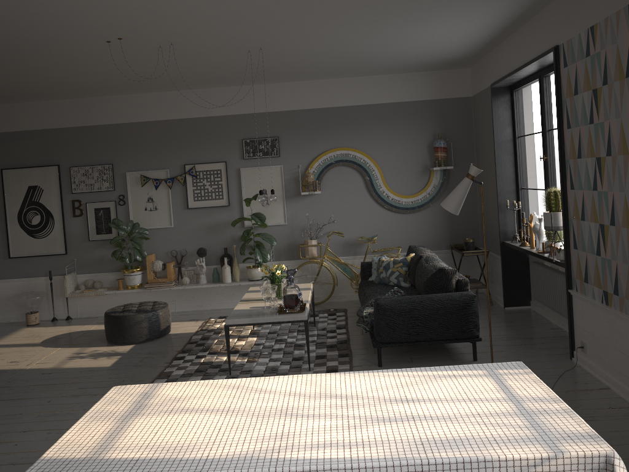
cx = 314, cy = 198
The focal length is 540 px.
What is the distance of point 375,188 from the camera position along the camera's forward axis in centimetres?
729

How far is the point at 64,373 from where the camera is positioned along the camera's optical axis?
5.17m

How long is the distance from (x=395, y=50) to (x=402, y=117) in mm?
1534

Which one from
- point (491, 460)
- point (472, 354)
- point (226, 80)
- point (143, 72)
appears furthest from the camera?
point (226, 80)

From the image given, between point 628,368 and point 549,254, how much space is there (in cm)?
141

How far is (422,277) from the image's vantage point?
17.2ft

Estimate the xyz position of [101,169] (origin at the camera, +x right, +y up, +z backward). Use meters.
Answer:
(-2.91, 0.39, -7.42)

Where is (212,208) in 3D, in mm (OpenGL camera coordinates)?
(-1386, -134, -7409)

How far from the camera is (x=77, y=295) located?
23.6ft

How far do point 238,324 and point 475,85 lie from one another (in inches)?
174

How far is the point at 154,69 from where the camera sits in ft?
19.5

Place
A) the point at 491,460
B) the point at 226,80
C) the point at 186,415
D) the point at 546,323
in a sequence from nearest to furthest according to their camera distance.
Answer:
1. the point at 491,460
2. the point at 186,415
3. the point at 546,323
4. the point at 226,80

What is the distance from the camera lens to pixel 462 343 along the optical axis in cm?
520

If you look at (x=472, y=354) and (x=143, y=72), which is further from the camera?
(x=143, y=72)

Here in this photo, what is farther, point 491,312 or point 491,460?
point 491,312

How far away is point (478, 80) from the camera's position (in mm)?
6879

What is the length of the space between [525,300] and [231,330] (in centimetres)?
343

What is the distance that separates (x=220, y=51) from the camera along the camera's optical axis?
538 centimetres

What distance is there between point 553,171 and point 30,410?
5105mm

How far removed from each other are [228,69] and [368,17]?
7.15 feet

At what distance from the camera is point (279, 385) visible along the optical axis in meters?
2.36

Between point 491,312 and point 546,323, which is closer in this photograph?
point 546,323

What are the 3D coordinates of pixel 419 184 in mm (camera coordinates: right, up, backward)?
(1408, 199, -7308)
